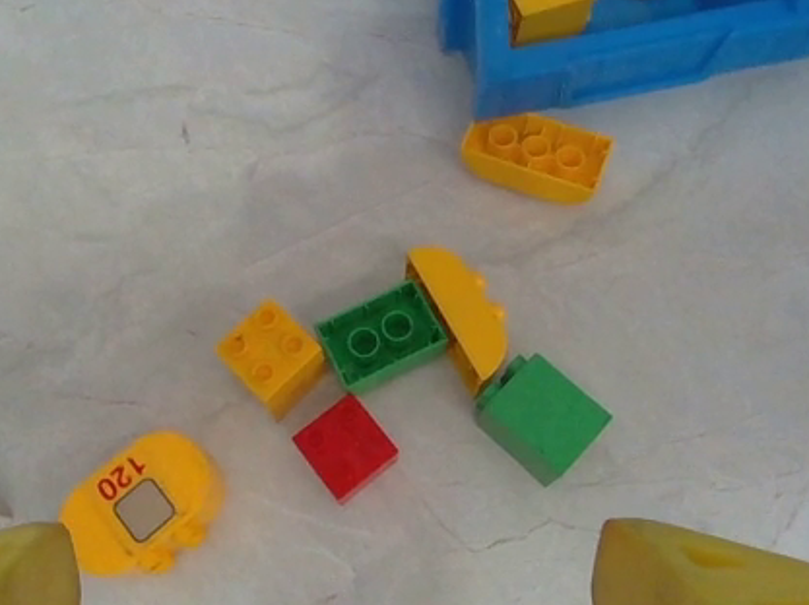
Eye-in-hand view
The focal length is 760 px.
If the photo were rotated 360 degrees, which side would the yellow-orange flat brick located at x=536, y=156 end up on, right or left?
Right.
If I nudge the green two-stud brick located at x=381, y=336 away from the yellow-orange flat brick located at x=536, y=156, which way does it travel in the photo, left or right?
Left.
